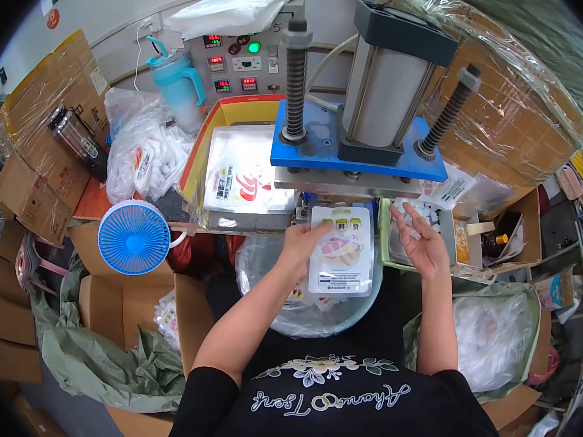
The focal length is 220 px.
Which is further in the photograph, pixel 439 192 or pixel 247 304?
pixel 439 192

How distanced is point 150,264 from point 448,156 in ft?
2.15

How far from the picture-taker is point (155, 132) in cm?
49.5

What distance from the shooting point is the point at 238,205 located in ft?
1.48

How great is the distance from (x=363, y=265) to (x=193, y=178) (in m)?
0.39

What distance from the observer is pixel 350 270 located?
387 mm

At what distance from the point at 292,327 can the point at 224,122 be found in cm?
57.0

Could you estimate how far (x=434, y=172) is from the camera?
248 millimetres

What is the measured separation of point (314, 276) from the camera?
38.5cm

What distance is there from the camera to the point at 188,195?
0.43 metres

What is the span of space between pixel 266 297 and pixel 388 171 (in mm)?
245

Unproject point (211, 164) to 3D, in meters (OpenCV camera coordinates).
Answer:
(-0.178, -0.119, 0.463)

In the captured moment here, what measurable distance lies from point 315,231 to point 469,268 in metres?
0.36

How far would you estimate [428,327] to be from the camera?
30.9cm

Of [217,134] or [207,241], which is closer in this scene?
[217,134]

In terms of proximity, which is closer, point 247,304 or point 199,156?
point 247,304

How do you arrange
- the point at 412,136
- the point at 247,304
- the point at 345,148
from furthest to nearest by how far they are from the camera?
1. the point at 247,304
2. the point at 412,136
3. the point at 345,148

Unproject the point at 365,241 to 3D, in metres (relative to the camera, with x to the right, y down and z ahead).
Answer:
(0.136, 0.042, 0.395)

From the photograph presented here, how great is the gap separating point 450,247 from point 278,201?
0.41 meters

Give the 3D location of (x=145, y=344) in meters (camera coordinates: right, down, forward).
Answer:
(-0.663, 0.555, 0.723)

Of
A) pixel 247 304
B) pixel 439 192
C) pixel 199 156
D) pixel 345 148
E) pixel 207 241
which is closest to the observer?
pixel 345 148

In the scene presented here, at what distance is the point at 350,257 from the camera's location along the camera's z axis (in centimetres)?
38.9

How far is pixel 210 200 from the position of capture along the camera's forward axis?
17.32 inches
